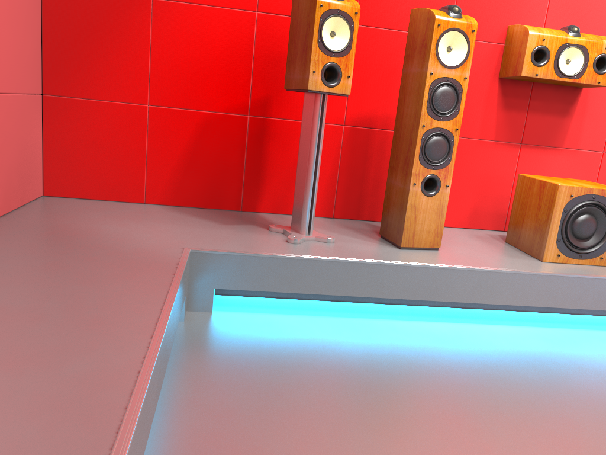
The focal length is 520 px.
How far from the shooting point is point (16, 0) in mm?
2178

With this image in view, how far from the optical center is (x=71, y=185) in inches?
105

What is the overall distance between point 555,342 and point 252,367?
128cm

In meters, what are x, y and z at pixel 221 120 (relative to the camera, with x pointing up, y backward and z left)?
(0.54, -2.67, 0.41)

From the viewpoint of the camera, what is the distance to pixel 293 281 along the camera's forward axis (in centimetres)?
209

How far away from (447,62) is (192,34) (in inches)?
48.3

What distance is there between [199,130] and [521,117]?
1733mm

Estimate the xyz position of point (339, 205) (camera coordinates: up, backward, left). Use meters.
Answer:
(0.12, -2.85, -0.20)

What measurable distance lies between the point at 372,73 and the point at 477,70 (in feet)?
1.87

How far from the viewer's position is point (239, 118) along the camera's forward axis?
2.68m

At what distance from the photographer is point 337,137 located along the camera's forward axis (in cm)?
277

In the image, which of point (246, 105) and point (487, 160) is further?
point (487, 160)

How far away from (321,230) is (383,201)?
502 millimetres

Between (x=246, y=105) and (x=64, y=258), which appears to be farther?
(x=246, y=105)

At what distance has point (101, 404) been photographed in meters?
0.98

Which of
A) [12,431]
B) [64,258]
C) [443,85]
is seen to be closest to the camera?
[12,431]

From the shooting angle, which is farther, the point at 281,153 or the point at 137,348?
the point at 281,153

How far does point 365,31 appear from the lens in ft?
8.71

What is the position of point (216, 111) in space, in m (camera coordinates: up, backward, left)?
(0.59, -2.66, 0.44)

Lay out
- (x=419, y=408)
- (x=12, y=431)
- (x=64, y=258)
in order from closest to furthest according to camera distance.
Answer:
1. (x=12, y=431)
2. (x=419, y=408)
3. (x=64, y=258)

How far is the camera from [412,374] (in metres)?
1.75

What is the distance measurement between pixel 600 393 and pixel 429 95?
1.28 m

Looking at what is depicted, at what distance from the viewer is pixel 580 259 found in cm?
242
